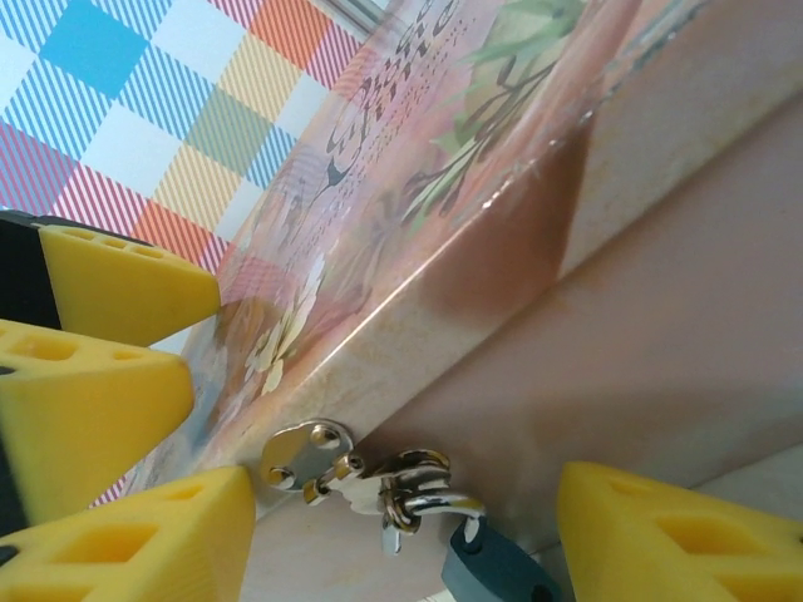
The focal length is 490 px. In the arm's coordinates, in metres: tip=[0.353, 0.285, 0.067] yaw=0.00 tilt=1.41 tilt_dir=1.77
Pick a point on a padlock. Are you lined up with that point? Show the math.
Padlock: pixel (492, 571)
Going straight down, the gripper lands at: (403, 488)
Offset right in the picture ~ -0.002 m
Offset up in the picture ~ -0.009 m
Picture right, in the arm's axes = (cos(yaw), sin(yaw)) = (cos(0.00), sin(0.00)) = (1.000, 0.000)
Picture up, in the arm's axes = (-sin(yaw), cos(yaw)) = (0.000, 1.000)
Move = offset right * picture right + offset up * picture up = -0.002 * (1.000, 0.000) + (-0.009) * (0.000, 1.000) = (-0.002, -0.009) m
Goal = tip + move = (0.353, 0.285) + (-0.002, -0.009) = (0.351, 0.276) m
Distance to move = sqrt((-0.002)**2 + (-0.009)**2) = 0.009 m
Lined up (within 0.02 m)? 0.009 < 0.02, so yes
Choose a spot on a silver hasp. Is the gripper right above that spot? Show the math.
Silver hasp: pixel (301, 454)
Going straight down, the gripper lands at: (403, 488)
Offset right in the picture ~ -0.002 m
Offset up in the picture ~ 0.000 m
Picture right, in the arm's axes = (cos(yaw), sin(yaw)) = (cos(0.00), sin(0.00)) = (1.000, 0.000)
Picture up, in the arm's axes = (-sin(yaw), cos(yaw)) = (0.000, 1.000)
Move = offset right * picture right + offset up * picture up = -0.002 * (1.000, 0.000) + 0.000 * (0.000, 1.000) = (-0.002, 0.000) m
Goal = tip + move = (0.353, 0.285) + (-0.002, 0.000) = (0.351, 0.285) m
Distance to move = sqrt((-0.002)**2 + 0.000**2) = 0.002 m
Lined up (within 0.02 m)? 0.002 < 0.02, so yes
